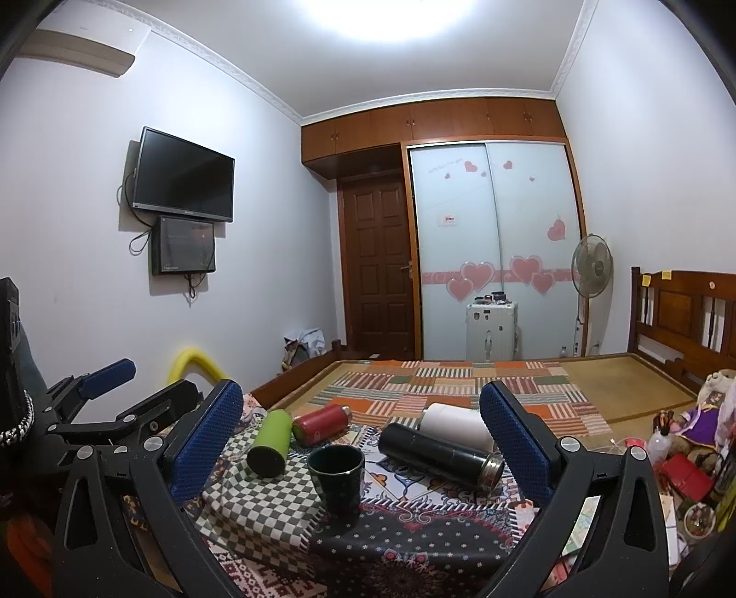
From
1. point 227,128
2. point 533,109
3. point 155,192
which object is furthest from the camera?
point 533,109

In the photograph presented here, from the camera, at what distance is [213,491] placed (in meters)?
0.339

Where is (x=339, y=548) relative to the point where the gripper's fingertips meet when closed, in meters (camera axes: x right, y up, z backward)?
(-0.025, -0.256, -0.120)

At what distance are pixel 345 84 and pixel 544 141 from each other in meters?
1.821

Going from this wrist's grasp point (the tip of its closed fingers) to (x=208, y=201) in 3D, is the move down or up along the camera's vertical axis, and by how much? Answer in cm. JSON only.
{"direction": "up", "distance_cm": 63.5}

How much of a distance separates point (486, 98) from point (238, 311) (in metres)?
2.762

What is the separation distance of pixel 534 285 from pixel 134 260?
2707 mm

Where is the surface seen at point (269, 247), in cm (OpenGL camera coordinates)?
(-70.6, 45.3, -213.0)

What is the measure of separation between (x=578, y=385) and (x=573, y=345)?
4.035 feet

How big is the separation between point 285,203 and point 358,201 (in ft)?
3.457

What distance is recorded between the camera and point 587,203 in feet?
5.492

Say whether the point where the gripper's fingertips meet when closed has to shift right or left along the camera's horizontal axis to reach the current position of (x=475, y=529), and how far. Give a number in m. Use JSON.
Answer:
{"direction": "right", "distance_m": 0.145}

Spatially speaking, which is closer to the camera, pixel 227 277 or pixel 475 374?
pixel 475 374

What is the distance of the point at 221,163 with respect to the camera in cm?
146.0

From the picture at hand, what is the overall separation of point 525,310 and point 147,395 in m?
2.650

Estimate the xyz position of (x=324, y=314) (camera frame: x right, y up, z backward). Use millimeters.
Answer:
(-374, -96, -3017)

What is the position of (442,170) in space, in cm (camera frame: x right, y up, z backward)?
(71.4, 116.3, -219.7)

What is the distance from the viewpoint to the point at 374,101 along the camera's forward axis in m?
2.218

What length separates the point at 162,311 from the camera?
1.201 metres

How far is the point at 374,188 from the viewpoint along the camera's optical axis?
9.942 ft

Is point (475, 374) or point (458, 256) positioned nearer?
point (475, 374)

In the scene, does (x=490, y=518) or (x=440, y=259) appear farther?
(x=440, y=259)

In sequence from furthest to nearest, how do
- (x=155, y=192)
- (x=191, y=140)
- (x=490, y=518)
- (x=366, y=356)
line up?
(x=366, y=356) → (x=191, y=140) → (x=155, y=192) → (x=490, y=518)

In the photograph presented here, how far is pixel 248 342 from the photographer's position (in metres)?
1.856

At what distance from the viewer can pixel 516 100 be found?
1805mm

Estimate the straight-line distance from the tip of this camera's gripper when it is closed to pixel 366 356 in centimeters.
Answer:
309.0

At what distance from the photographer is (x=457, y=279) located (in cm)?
227.3
